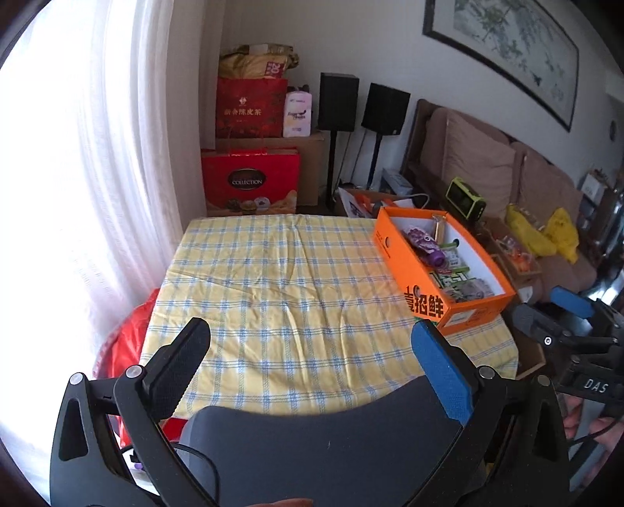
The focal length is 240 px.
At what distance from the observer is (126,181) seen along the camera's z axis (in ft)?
1.034

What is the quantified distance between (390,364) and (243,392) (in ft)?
0.605

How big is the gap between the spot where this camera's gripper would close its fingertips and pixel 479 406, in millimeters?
99

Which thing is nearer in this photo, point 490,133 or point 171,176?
point 171,176

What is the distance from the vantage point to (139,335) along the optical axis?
355 millimetres

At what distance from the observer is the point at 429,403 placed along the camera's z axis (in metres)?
0.209

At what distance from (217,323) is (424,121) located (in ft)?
4.116

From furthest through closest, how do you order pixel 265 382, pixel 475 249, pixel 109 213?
1. pixel 475 249
2. pixel 109 213
3. pixel 265 382

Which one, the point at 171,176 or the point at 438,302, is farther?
the point at 171,176

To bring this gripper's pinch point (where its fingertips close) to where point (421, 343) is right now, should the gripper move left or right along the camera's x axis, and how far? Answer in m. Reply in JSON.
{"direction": "right", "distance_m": 0.049}

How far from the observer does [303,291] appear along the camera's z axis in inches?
14.09

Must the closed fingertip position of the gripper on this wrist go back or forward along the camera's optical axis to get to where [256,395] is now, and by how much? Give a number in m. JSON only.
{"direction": "forward", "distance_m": 0.098}

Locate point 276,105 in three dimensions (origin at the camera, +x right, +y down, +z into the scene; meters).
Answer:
(-0.106, -0.463, 0.662)

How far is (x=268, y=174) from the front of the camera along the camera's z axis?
0.698 m

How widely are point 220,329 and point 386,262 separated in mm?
300

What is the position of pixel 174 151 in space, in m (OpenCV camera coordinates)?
(-0.294, -0.218, 0.432)

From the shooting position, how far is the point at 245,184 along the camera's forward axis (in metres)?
0.703

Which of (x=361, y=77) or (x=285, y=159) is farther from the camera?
(x=361, y=77)

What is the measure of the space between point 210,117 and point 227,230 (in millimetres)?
435

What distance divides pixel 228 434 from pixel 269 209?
26.94 inches

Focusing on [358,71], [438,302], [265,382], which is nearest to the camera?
[265,382]

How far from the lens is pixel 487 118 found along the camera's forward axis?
97.8cm

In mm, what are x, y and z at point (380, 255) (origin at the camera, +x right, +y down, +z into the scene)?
(133, 7, 444)

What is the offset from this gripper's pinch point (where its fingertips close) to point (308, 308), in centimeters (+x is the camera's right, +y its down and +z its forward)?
(-0.2, 4.5, 20.3)

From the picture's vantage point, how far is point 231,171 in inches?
26.24

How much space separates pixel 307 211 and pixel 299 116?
0.343 meters

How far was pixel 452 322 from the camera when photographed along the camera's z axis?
0.279m
